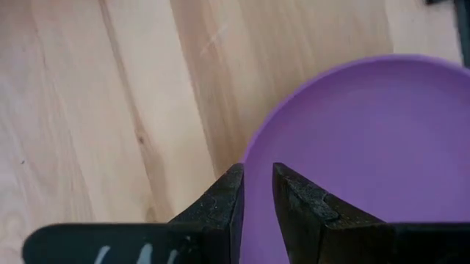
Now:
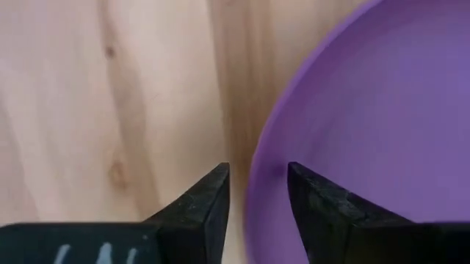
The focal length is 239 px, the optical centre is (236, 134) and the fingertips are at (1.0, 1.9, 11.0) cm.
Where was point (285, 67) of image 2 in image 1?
[248, 123]
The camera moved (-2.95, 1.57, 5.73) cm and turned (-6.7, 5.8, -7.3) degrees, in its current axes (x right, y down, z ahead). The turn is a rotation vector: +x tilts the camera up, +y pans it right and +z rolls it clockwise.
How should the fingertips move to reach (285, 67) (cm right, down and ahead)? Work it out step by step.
Same point in image 1: (248, 123)
Lens distortion: small
Without the rotation = (248, 123) rotated by (6.7, -5.8, 7.3) degrees = (227, 95)
Disparity in x = 227 - 285 = -58 px
Pixels from centre = 227 - 236 = -9 px
Depth = (focal length * move right - pixels from centre * move ahead) / disparity = (239 * (-2.95) - (-9) * 5.73) / (-58) = (-705.05 - (-51.57)) / (-58) = -653.48 / (-58) = 11.3 cm
Right of the camera = (x - centre x) * depth / focal length = (285 - 236) * 11.3 / 239 = 2.3 cm
Down from the camera = (y - centre y) * depth / focal length = (67 - 134) * 11.3 / 239 = -3.2 cm
From the fingertips = (right, down, depth) - fingertips = (2.3, -3.2, 11.3) - (1.0, 1.9, 11.0) = (1.3, -5.1, 0.3) cm
Between the fingers? no
